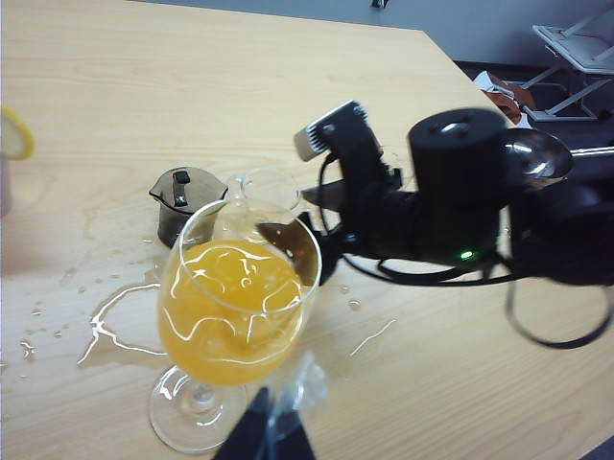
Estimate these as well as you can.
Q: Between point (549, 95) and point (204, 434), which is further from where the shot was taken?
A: point (549, 95)
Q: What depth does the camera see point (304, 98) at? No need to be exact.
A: 66 centimetres
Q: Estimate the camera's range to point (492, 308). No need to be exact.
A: 50 centimetres
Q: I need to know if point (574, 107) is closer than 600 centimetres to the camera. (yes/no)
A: yes
